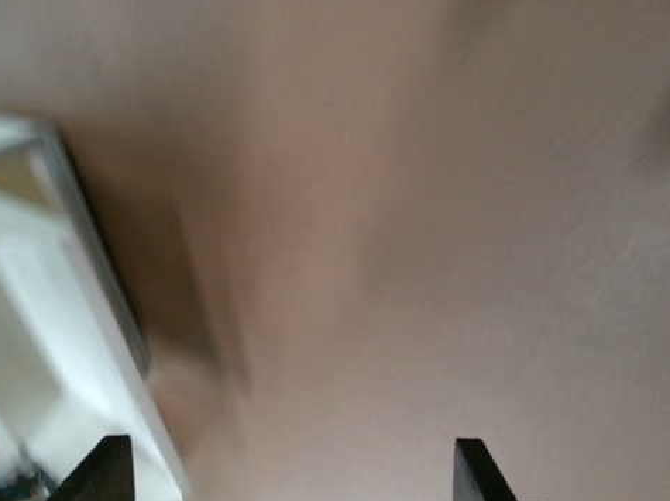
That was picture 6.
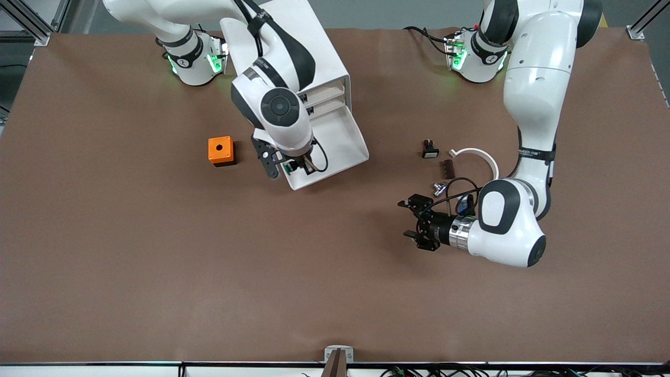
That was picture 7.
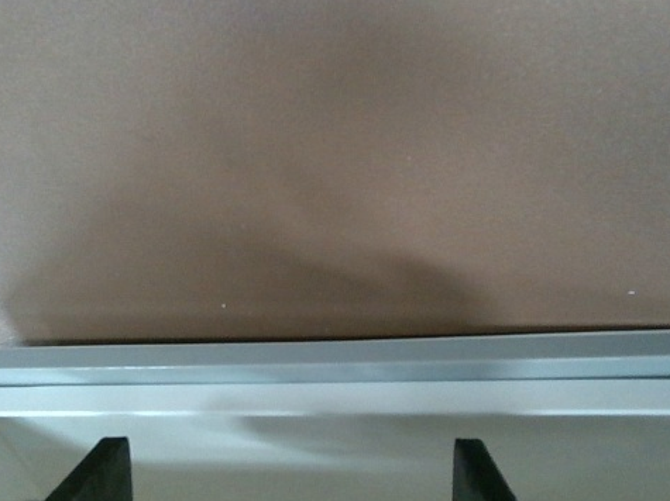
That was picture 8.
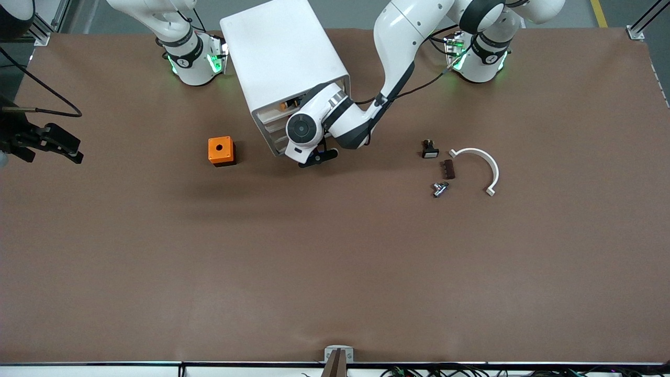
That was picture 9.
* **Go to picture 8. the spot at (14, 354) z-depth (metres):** 0.191
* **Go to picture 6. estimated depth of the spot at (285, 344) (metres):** 0.397
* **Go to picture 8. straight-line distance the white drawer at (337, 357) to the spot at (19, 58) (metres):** 0.122
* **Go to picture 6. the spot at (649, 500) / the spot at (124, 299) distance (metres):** 0.471
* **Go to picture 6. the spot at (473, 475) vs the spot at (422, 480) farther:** spot at (422, 480)
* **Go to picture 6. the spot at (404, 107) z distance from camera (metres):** 0.241
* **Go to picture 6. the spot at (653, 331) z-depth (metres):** 0.217
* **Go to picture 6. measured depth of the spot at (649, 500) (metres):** 0.258
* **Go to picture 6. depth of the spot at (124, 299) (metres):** 0.549
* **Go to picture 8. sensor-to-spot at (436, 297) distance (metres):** 0.168
